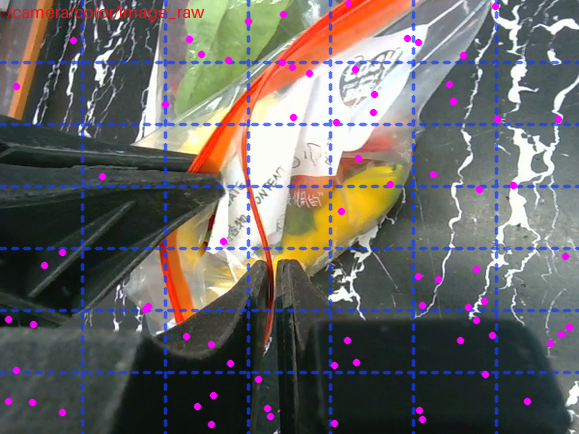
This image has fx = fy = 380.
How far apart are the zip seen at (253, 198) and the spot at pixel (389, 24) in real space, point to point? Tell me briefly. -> ~0.081 m
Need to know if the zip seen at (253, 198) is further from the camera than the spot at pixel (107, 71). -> no
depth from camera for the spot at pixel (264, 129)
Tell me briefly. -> 0.148 m or so.
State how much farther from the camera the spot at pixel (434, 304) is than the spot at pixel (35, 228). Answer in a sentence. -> That's about 0.125 m.
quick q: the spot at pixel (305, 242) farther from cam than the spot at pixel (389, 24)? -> yes
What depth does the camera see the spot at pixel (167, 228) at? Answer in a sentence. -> It's roughly 0.155 m from the lens.
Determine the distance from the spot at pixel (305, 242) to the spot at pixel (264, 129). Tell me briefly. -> roughly 0.069 m
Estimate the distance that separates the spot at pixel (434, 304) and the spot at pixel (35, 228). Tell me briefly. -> approx 0.229 m
